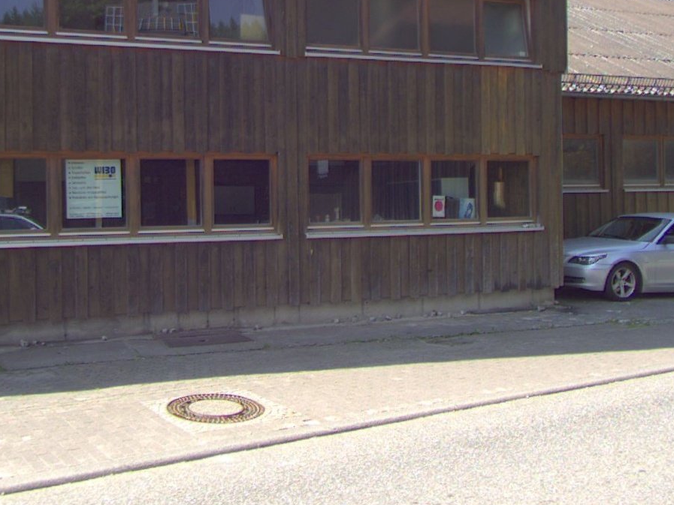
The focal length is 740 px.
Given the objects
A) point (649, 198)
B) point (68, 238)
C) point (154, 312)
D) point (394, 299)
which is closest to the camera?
point (68, 238)

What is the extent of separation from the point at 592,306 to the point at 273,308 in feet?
16.0

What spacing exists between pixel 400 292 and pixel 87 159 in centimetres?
489

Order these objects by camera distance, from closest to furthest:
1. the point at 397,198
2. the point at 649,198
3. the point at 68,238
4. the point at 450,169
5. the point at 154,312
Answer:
the point at 68,238, the point at 154,312, the point at 397,198, the point at 450,169, the point at 649,198

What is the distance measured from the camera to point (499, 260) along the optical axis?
11831 millimetres

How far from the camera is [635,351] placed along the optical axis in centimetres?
874

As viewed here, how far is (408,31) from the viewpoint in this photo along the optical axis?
10872mm

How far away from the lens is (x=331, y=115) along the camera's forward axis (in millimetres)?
10346

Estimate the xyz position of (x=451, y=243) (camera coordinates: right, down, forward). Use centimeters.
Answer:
(166, -14, 1145)

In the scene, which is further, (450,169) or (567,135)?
(567,135)

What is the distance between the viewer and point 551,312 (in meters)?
11.2

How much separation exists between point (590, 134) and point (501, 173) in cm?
444

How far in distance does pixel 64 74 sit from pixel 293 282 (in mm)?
4015

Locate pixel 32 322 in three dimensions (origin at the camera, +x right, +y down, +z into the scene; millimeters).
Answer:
(-3724, 839, 8688)

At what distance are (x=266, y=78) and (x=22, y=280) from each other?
4049 mm

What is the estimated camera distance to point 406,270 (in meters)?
11.1

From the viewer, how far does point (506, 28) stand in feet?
40.4

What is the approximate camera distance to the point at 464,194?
11673 mm

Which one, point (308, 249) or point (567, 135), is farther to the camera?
point (567, 135)

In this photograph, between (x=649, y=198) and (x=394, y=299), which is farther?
(x=649, y=198)

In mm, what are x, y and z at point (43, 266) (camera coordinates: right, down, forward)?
(-3540, 170, 8575)

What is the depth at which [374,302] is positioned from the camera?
11.0 meters

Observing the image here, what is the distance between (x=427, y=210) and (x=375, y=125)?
189 centimetres
